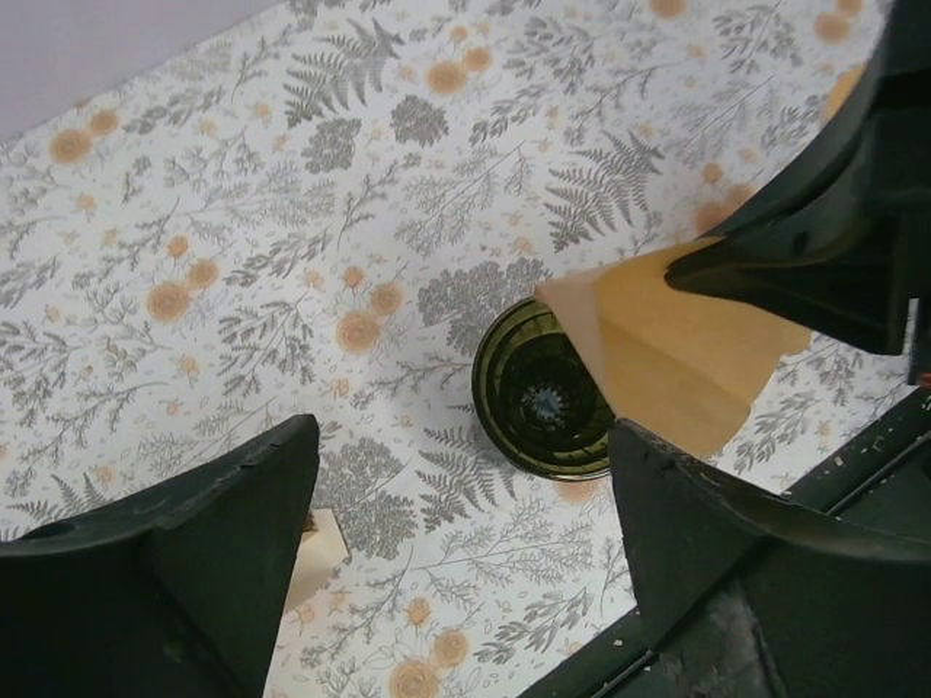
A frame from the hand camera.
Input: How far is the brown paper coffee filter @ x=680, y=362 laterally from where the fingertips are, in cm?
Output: Right: 8.3 cm.
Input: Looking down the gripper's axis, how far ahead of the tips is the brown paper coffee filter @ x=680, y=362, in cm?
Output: 5.6 cm.
